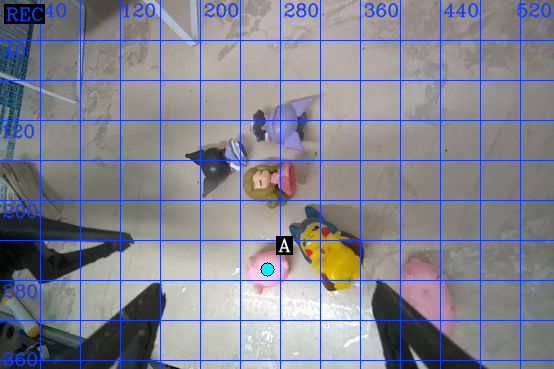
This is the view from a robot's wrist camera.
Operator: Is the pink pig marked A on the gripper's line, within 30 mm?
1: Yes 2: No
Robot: 2
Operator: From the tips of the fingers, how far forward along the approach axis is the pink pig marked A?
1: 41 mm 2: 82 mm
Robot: 2
